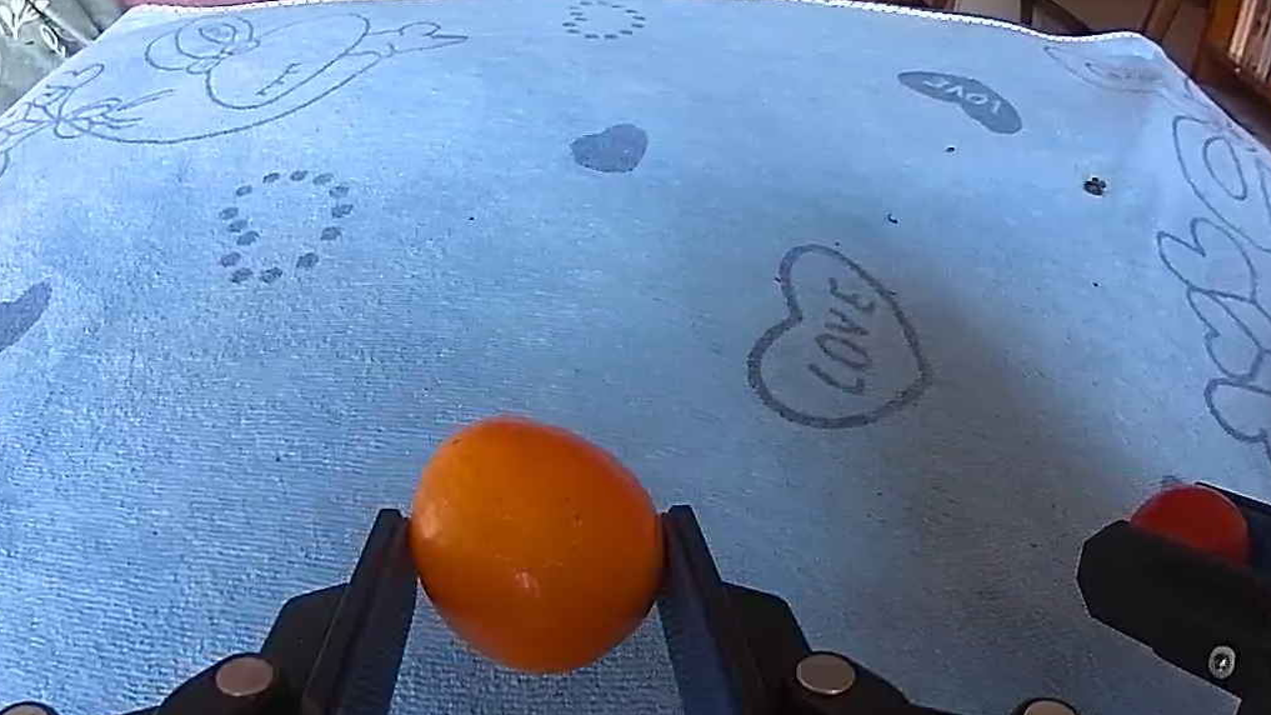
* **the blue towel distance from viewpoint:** 23.6 cm
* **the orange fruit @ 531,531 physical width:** 3.8 cm
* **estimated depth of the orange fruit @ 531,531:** 10.5 cm
